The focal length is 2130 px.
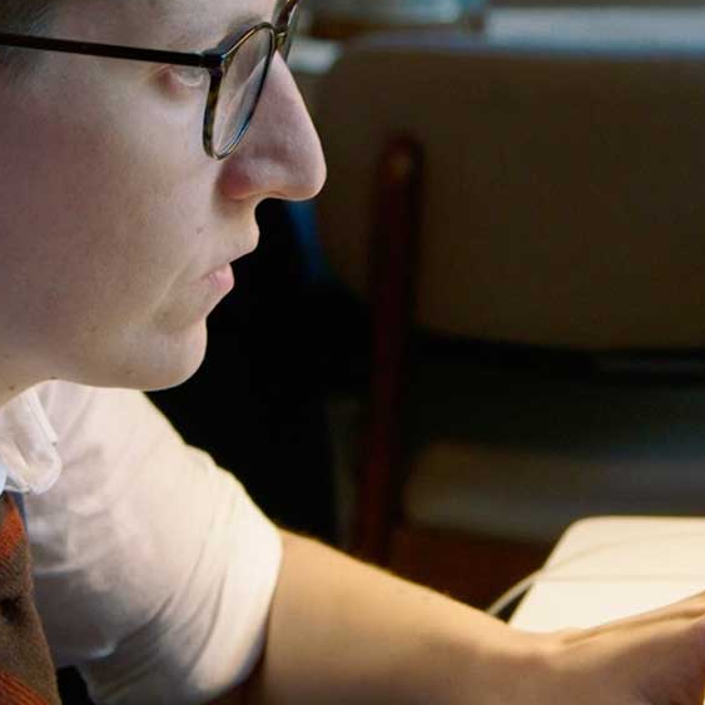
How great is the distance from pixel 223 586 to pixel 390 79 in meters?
0.87

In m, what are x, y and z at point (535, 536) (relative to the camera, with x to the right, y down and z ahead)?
(0.17, 0.17, 1.95)

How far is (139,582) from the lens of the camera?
43.8 inches

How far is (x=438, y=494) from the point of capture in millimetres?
1993

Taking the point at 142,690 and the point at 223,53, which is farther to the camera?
the point at 142,690

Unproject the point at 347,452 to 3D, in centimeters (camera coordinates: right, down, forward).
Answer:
(0, 10, 214)

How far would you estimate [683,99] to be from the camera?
1836 millimetres

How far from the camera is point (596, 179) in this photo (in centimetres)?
187

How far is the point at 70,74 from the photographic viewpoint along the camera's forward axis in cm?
83

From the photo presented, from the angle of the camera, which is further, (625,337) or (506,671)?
(625,337)

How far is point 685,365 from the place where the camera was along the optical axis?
210 cm

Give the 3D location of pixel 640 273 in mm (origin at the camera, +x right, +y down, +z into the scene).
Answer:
(257, -71, 1896)

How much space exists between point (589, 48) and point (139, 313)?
104 cm

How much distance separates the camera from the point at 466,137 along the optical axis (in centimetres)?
190

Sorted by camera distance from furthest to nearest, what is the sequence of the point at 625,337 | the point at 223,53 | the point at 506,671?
the point at 625,337
the point at 506,671
the point at 223,53

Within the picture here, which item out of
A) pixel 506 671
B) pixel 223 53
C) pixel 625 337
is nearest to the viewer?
pixel 223 53

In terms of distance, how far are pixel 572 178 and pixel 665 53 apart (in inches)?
5.4

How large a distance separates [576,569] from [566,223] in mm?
696

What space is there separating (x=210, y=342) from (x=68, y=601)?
106cm

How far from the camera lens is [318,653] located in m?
1.14

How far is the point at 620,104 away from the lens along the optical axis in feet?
6.05

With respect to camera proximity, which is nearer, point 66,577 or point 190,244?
point 190,244

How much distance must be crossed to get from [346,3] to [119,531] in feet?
4.55
